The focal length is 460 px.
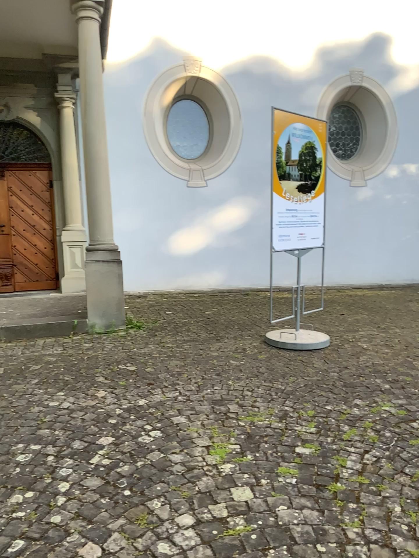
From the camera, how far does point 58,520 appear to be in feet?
6.32

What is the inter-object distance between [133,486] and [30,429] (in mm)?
898

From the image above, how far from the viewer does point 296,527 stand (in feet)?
6.21

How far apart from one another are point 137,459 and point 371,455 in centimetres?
123

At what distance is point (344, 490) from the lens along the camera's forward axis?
7.04 feet

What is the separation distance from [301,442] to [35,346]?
301 centimetres

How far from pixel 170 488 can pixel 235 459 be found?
406 millimetres

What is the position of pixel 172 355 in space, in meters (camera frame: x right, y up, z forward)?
(-0.33, -0.75, 4.20)

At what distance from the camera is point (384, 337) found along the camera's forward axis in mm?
4734

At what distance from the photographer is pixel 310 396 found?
10.7ft

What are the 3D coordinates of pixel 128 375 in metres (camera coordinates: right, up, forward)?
(-0.64, -0.81, 3.68)

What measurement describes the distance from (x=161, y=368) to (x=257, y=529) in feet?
6.75

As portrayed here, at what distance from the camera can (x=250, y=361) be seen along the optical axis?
402 centimetres

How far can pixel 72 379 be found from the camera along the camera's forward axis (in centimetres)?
359

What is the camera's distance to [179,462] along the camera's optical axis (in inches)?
93.7

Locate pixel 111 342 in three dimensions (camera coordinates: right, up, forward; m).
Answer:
(-0.98, -0.70, 4.66)

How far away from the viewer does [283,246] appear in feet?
15.2
